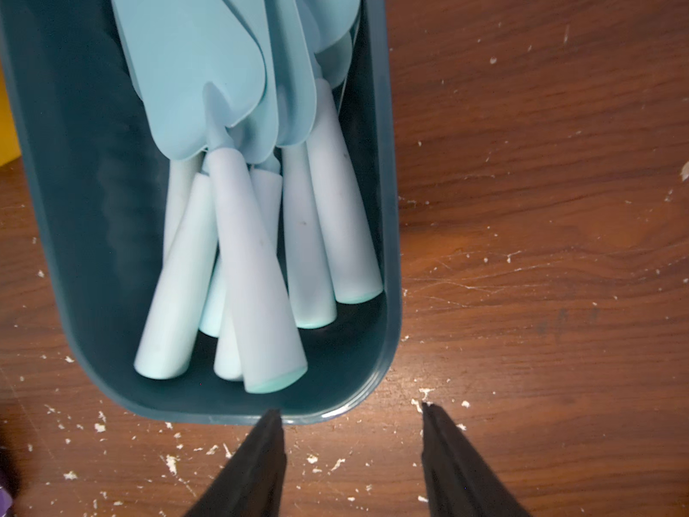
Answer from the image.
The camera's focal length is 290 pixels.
Give me the range from the camera to the spot at <200, 120>.
1: 14.9 cm 2: 3.7 cm 3: 7.4 cm

1

Find the depth of the spot at <402, 70>.
1: 5.6 cm 2: 17.3 cm 3: 9.9 cm 4: 3.2 cm

2

Give me the depth of the spot at <628, 341>.
1: 17.5 cm 2: 8.0 cm 3: 84.7 cm 4: 38.5 cm

1

Determine whether the spot at <131, 54> is positioned farther from the camera than the spot at <13, 199>.
1: Yes 2: No

2

What is the distance between the camera and the spot at <446, 50>?
1: 17.0 cm 2: 5.0 cm 3: 11.3 cm 4: 7.5 cm

1

Work out how far the spot at <200, 120> is from the spot at <675, 382>.
1: 29.9 cm 2: 13.6 cm

1

